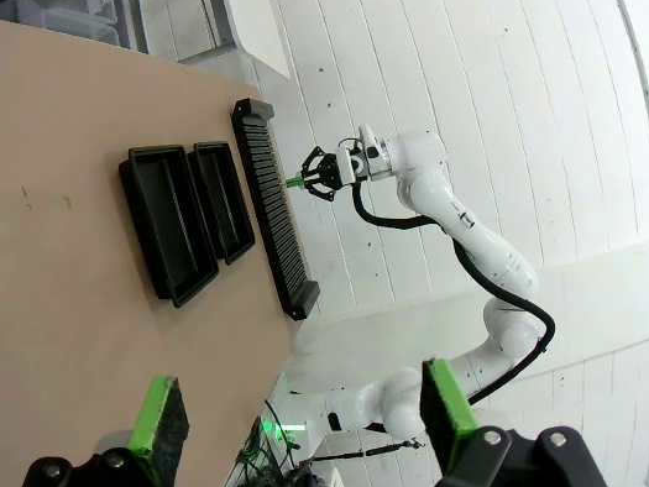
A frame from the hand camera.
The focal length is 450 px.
Seen from the camera, which is farther off, point x=25, y=142 or point x=375, y=247? Answer: Point x=375, y=247.
Seen from the camera, which is farther off, point x=205, y=10 or point x=286, y=349? Answer: Point x=205, y=10.
Seen from the camera, which is farther off, point x=451, y=427 or point x=129, y=152? Answer: Point x=129, y=152.
